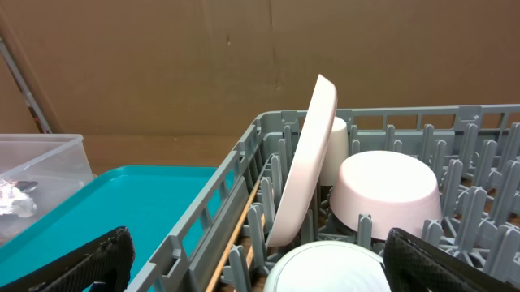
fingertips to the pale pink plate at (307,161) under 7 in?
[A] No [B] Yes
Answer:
[B] Yes
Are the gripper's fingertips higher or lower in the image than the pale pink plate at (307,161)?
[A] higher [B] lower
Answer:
[B] lower
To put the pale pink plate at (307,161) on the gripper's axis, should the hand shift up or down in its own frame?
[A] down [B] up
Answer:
[A] down
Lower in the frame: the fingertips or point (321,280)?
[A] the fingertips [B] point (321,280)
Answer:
[B] point (321,280)
